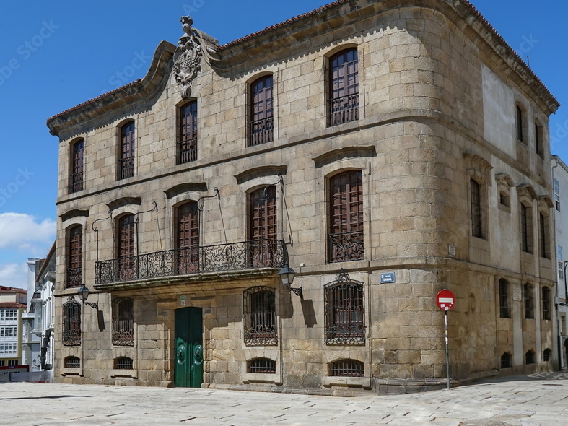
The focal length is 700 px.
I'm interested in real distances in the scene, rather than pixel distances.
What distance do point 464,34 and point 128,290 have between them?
42.6 ft

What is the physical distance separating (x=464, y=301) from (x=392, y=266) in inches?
93.4

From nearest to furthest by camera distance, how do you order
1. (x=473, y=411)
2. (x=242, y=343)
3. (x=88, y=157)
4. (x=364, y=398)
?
(x=473, y=411) → (x=364, y=398) → (x=242, y=343) → (x=88, y=157)

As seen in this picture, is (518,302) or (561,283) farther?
(561,283)

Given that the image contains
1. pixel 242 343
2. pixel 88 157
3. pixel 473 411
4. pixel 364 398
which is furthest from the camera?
pixel 88 157

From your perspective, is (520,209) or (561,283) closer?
(520,209)

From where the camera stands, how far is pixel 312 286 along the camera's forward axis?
1863 centimetres

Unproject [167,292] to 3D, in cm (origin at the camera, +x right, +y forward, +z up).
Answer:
(-361, 2185, -244)

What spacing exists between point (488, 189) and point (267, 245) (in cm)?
662

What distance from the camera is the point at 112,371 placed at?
78.2 ft

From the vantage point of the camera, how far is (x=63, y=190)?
2762 cm

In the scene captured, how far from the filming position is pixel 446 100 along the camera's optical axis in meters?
18.3

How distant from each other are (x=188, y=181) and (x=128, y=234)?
3.76 m

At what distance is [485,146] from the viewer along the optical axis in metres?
20.5

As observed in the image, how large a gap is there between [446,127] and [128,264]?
463 inches

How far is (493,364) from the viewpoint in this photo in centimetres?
1949

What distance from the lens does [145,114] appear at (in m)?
24.3

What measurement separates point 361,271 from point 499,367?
212 inches

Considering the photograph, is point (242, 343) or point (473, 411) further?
point (242, 343)

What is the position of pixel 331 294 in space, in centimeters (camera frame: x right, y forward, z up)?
(124, 1838, -214)

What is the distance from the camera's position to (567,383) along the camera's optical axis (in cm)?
1799

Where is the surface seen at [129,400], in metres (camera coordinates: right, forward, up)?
(-3.77, 17.29, -4.57)

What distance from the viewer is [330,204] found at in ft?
61.9
